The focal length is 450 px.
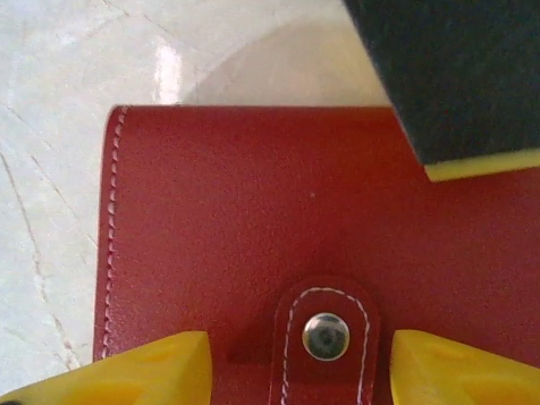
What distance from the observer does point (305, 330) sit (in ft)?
0.306

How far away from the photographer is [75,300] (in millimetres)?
127

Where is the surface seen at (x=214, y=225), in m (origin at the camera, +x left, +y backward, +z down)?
(0.012, -0.100, 0.005)

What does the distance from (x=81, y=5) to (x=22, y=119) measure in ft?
0.123

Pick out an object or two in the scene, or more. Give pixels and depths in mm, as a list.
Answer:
- card holder (242, 209): 99 mm

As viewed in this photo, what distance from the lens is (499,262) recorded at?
0.306 feet

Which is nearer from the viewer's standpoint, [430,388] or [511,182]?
[430,388]

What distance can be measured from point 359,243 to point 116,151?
59mm

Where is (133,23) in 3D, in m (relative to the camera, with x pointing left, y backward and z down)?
(0.039, -0.127, -0.051)

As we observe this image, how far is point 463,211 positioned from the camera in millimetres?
94

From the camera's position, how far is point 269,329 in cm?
9.9

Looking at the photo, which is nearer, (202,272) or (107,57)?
(202,272)

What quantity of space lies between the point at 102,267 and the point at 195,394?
0.125 feet

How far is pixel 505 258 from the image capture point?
93 millimetres

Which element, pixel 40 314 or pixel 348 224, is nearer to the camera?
pixel 348 224

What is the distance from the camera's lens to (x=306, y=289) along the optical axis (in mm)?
94

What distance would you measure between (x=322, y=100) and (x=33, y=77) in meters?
0.085

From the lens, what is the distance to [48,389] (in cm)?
7.0
